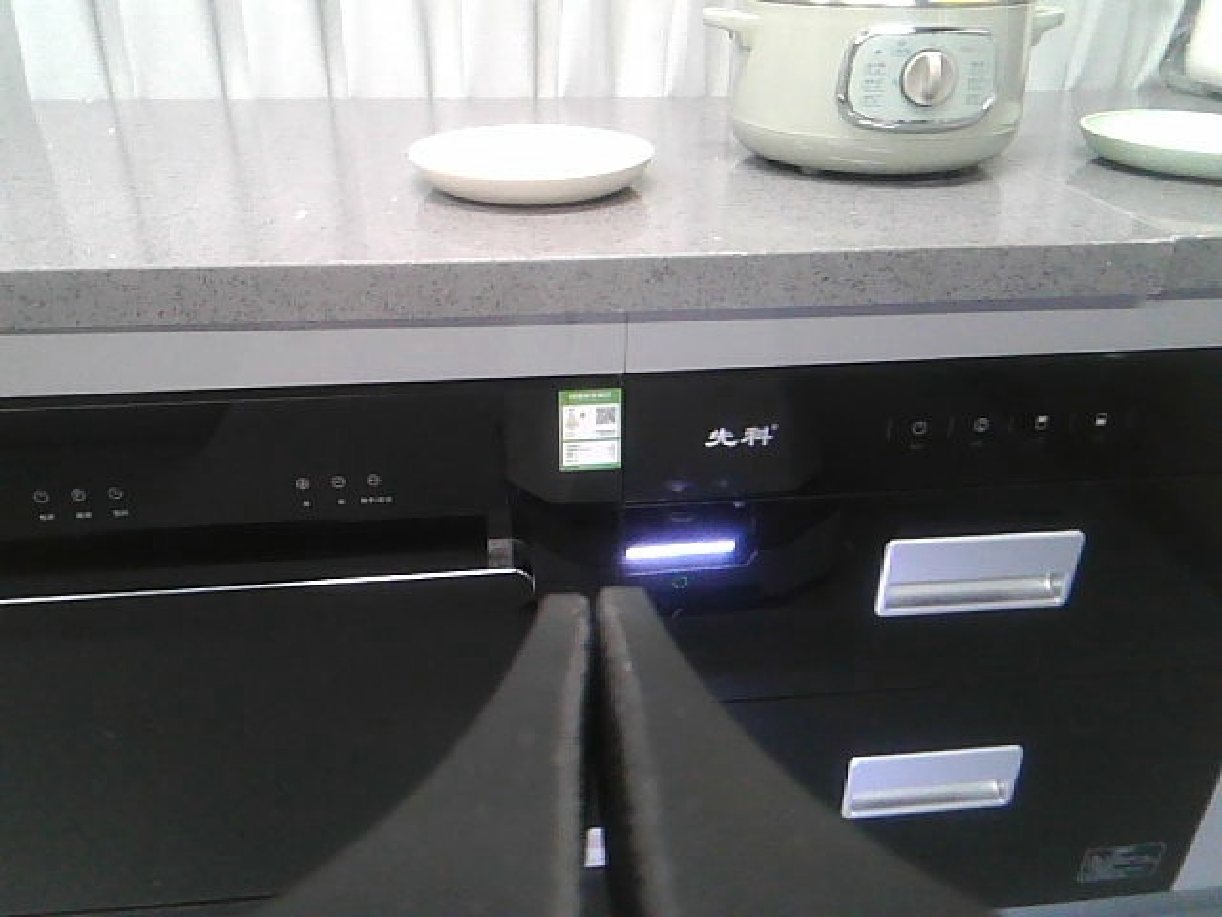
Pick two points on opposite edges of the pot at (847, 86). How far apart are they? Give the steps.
True size ≈ 22.5 cm
Endpoints: (736, 86), (1024, 86)
Apparent size = 1024 − 736 = 288 px
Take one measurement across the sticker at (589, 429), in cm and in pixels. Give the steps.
True size ≈ 4.2 cm
Endpoints: (560, 429), (619, 429)
Apparent size = 619 − 560 = 59 px
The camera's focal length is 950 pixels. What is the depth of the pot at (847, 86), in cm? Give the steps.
Depth = focal length × true size ÷ apparent size = 950 × 22.5 ÷ 288 = 74.2 cm
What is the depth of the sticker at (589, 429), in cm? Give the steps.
Depth = focal length × true size ÷ apparent size = 950 × 4.2 ÷ 59 = 67.6 cm
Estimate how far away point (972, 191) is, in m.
0.749
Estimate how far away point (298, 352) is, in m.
0.624
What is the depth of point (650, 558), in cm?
73.2
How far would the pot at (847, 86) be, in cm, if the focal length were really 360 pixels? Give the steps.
Depth = focal length × true size ÷ apparent size = 360 × 22.5 ÷ 288 = 28.1 cm
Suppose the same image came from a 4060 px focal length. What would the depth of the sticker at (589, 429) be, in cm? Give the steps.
Depth = focal length × true size ÷ apparent size = 4060 × 4.2 ÷ 59 = 289.0 cm
